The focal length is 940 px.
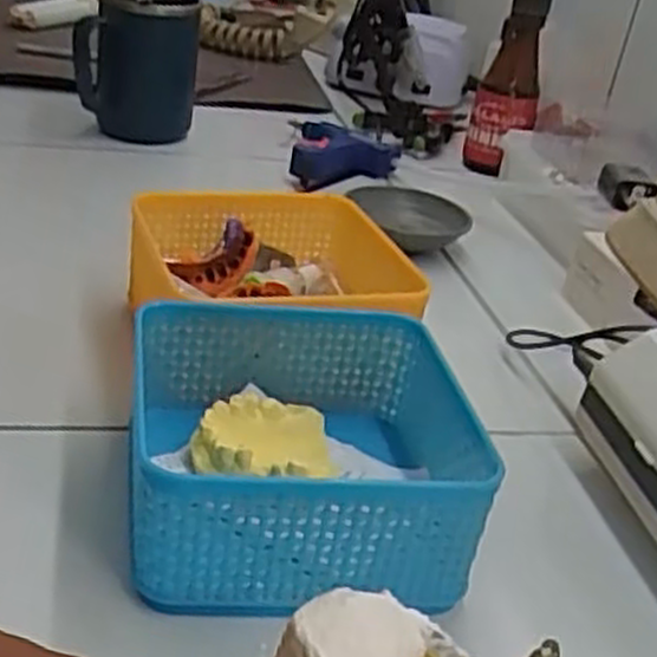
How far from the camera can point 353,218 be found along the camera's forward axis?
20.66 inches

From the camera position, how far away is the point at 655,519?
400 mm

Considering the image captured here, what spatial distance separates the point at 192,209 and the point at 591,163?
0.36m

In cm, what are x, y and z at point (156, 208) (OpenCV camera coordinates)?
(-9.5, -6.5, 51.4)

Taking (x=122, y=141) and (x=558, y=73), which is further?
(x=558, y=73)

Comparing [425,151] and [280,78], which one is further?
[280,78]

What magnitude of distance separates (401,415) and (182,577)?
15.8 cm

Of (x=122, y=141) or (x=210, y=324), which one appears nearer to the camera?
(x=210, y=324)

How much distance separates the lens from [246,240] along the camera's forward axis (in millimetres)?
521

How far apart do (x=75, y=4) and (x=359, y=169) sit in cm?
43.4

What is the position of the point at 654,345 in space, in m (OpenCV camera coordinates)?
(0.143, 0.008, 0.436)

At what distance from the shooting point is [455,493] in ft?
1.08

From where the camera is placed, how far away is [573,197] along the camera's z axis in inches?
26.51

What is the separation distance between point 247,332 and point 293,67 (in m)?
0.64

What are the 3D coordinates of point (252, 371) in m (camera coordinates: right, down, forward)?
(-0.036, 0.020, 0.435)

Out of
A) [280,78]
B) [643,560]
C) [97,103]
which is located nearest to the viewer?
[643,560]

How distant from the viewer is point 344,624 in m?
0.24

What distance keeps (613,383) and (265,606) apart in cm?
19.4

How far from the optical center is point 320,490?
31.5cm

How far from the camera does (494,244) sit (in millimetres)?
717

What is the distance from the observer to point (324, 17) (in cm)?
106.0

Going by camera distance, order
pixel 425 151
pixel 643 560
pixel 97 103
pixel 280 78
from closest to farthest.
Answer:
pixel 643 560 → pixel 97 103 → pixel 425 151 → pixel 280 78

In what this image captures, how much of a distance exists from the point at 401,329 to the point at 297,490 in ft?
0.46
